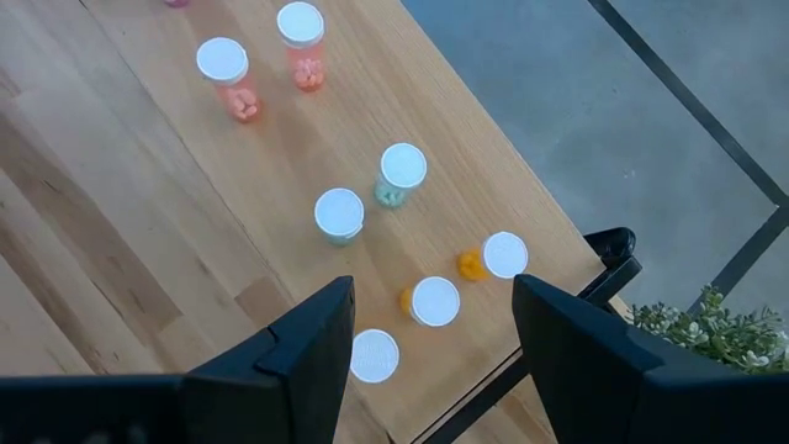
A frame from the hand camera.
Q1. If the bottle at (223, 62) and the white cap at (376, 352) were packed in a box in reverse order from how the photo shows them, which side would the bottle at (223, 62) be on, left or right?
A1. Right

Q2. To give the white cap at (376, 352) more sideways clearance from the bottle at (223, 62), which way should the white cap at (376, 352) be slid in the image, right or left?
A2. Right

